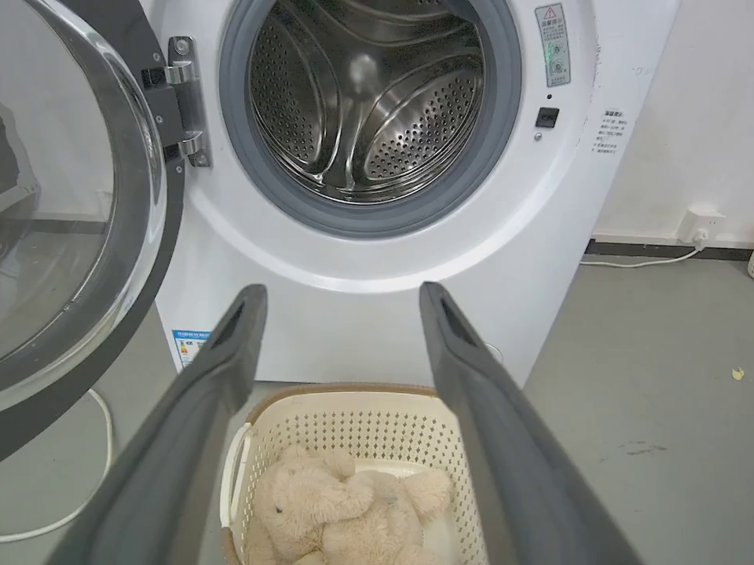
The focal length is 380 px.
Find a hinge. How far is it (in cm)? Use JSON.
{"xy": [184, 61], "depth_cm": 41.1}
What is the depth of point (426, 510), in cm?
46.8
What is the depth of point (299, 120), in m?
0.786
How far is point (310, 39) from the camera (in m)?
0.705
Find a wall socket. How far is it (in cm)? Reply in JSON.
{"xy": [704, 218], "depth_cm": 101.7}
